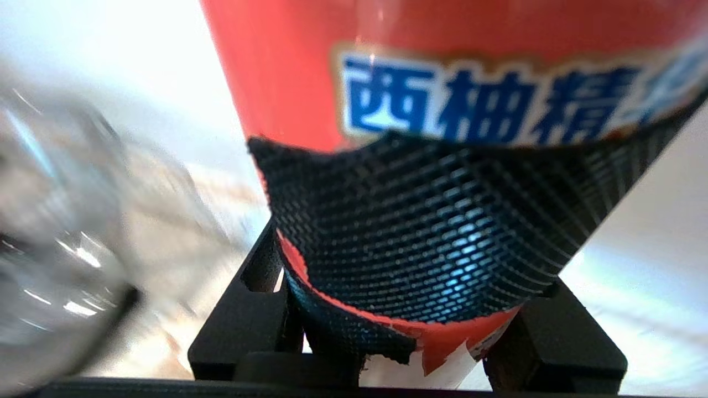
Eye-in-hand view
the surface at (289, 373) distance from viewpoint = 0.07 meters
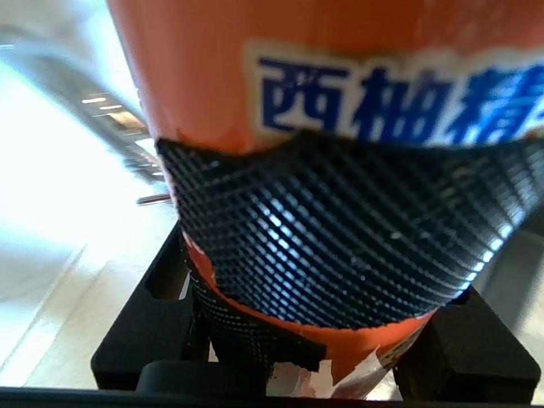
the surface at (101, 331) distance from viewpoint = 0.50 meters
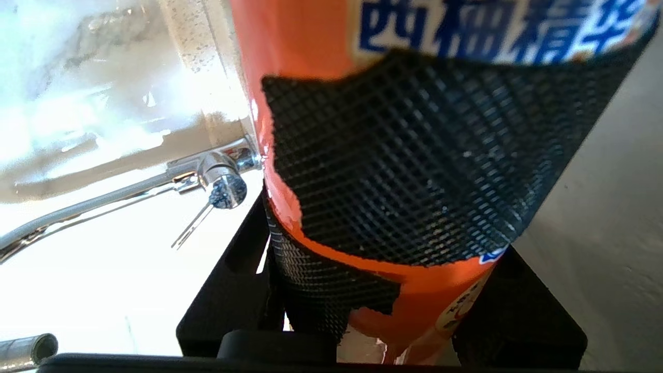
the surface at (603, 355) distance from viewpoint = 0.36 meters
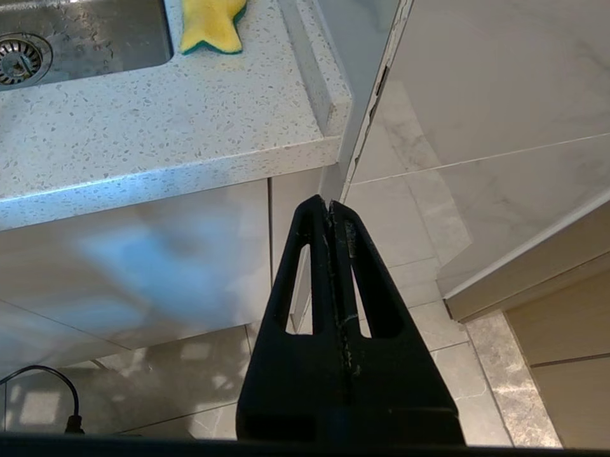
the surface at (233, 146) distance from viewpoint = 0.30 meters
